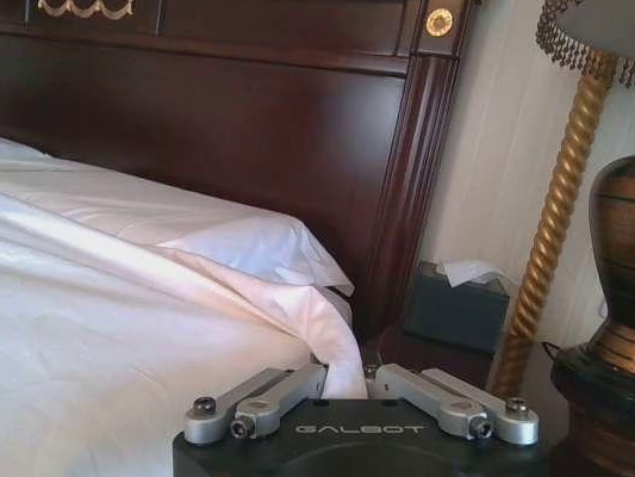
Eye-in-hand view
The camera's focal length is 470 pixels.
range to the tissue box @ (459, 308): 0.581 metres
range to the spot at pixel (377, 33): 0.854 metres
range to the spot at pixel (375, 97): 0.868 metres
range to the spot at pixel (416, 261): 0.878 metres
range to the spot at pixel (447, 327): 0.590 metres
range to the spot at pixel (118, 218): 0.614 metres
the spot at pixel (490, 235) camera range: 0.833 metres
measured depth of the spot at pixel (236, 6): 0.985 metres
